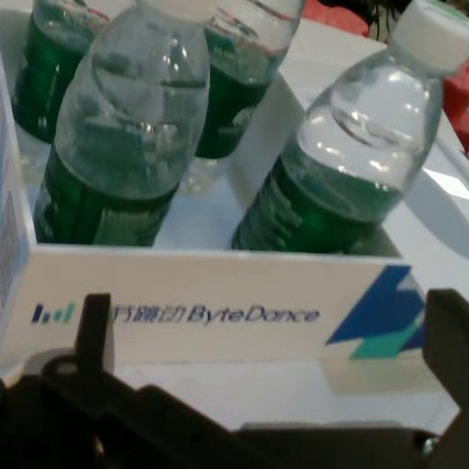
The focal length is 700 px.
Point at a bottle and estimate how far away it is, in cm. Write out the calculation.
Location: (131, 117)
Opposite edges: (74, 79), (203, 116)
Apparent size = sqrt((203 - 74)^2 + (116 - 79)^2) = 134 px
Physical size: about 5.3 cm
Depth = focal length * physical size / apparent size = 700 * 5.3 / 134 = 27.7 cm
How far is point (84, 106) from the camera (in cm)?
27.6
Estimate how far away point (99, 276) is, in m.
0.296
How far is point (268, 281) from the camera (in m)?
0.326
